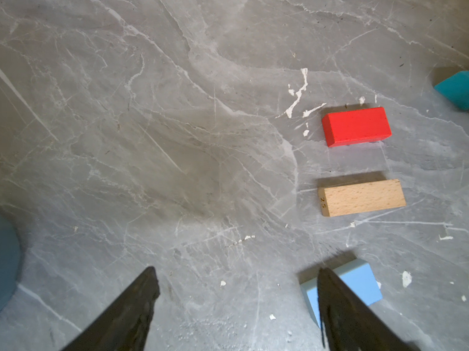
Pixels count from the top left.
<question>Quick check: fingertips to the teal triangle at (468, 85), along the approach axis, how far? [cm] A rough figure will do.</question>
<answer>About 16 centimeters.</answer>
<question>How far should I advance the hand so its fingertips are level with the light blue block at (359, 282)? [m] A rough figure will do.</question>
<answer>0.05 meters ahead.</answer>
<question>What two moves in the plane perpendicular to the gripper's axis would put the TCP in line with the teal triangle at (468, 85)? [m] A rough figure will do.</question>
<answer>Go 0.24 meters to the right and 0.06 meters up.</answer>
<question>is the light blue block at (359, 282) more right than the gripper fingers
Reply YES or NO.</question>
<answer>YES.</answer>
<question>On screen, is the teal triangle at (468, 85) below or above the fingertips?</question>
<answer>The teal triangle at (468, 85) appears above the fingertips in the photo.</answer>
